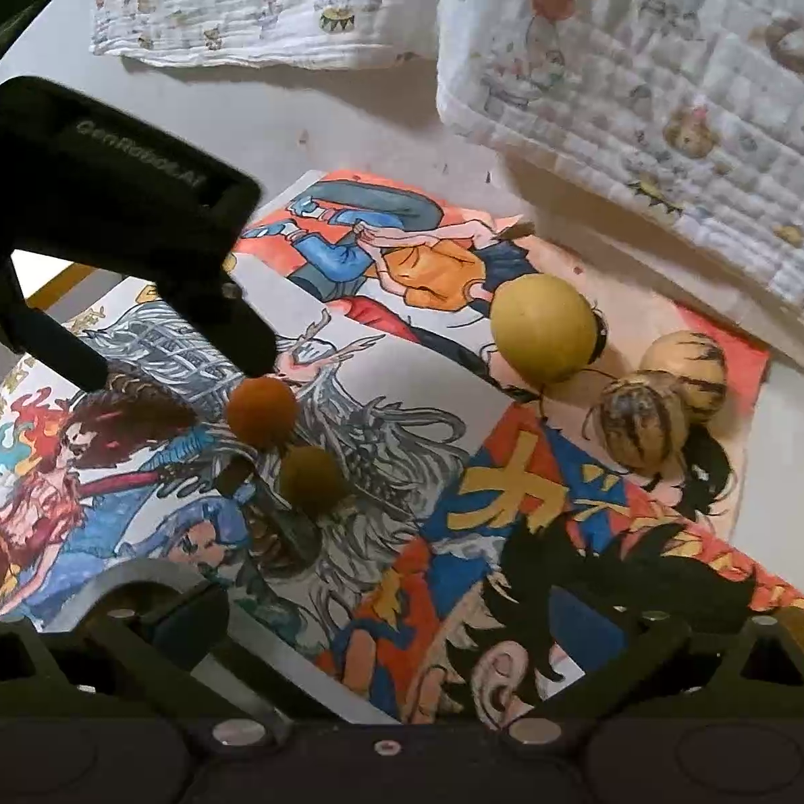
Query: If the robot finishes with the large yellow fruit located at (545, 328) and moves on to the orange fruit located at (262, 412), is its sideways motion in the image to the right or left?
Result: Left
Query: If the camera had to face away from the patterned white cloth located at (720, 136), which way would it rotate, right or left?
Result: Left
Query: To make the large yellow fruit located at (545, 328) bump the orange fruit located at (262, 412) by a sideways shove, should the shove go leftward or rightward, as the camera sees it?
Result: Leftward
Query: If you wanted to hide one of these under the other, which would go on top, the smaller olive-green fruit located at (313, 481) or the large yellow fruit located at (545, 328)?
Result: The large yellow fruit
